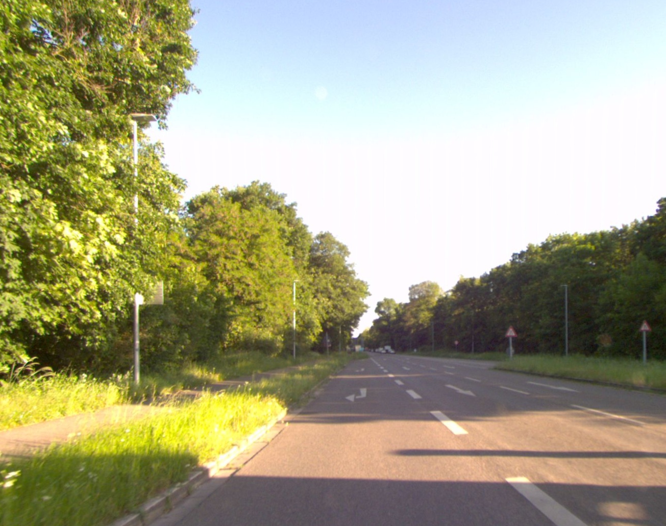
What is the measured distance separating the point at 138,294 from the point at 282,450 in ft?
27.9

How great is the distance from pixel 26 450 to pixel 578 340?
51.6 metres

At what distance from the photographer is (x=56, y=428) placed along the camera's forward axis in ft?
32.5

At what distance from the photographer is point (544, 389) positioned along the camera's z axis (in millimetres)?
15233

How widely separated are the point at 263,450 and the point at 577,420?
6.53 metres

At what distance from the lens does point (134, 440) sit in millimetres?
7097

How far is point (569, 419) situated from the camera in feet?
29.5

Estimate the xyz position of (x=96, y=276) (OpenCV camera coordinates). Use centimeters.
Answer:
(-608, 49, 1359)

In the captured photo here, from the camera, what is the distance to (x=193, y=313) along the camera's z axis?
20.3 m

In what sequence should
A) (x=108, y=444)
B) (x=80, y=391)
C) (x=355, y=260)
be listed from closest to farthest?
(x=108, y=444) < (x=80, y=391) < (x=355, y=260)

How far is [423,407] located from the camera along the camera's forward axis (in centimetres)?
1216

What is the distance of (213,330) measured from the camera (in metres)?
24.5

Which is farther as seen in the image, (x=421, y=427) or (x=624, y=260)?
(x=624, y=260)

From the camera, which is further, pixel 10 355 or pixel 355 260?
pixel 355 260

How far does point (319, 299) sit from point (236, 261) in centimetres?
2424

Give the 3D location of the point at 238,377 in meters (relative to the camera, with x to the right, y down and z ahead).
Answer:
(-4.71, 5.98, 24.36)

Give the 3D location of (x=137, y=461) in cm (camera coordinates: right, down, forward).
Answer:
(-248, 257, 610)

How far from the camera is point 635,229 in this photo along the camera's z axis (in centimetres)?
5202

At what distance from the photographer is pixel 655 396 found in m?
11.9

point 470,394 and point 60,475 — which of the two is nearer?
point 60,475

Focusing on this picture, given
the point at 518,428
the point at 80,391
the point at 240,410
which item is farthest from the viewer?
the point at 80,391

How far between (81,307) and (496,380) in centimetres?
1592

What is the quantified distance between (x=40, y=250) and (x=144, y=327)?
6534 millimetres
